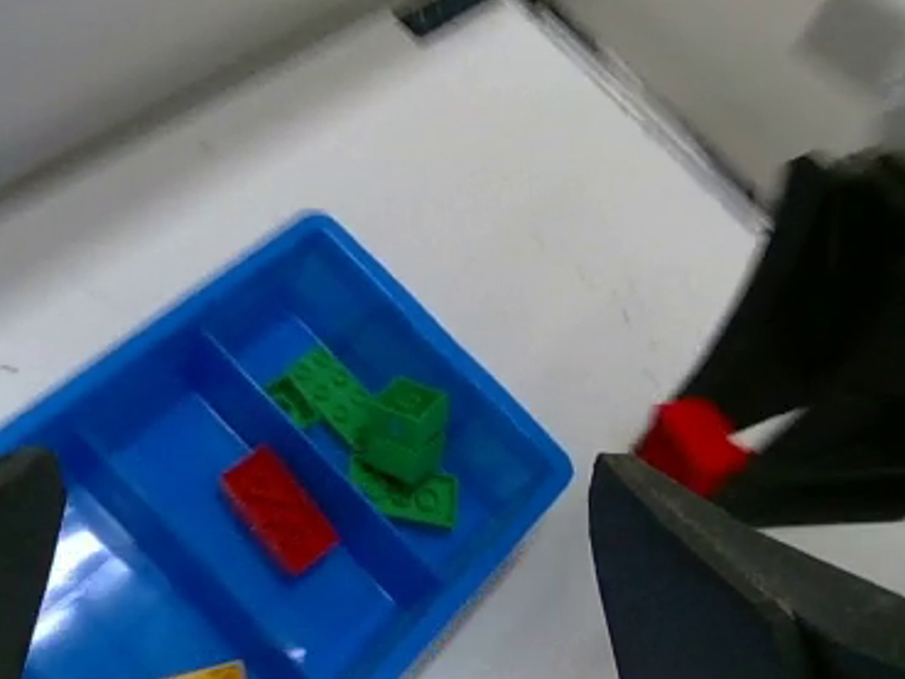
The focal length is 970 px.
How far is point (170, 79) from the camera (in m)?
0.623
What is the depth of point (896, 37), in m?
0.247
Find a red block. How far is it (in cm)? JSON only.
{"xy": [266, 496], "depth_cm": 50.1}
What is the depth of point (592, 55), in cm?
83.9
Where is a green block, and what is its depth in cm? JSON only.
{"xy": [408, 415], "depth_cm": 51.0}
